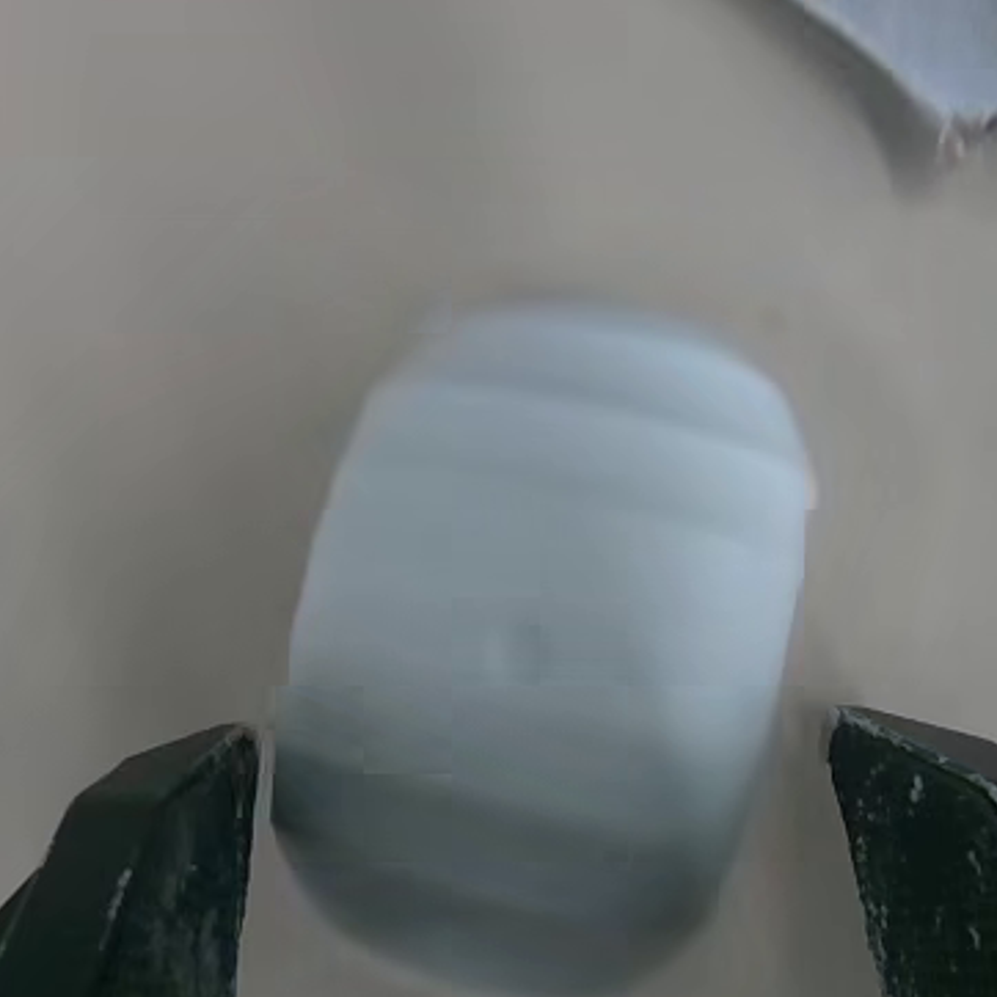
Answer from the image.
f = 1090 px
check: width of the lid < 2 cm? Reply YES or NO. NO
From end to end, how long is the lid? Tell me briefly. Somewhere around 6.0 cm.
